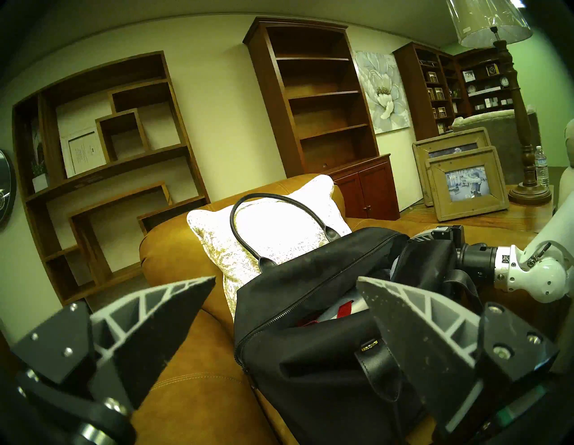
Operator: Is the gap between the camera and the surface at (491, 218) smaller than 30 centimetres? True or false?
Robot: false
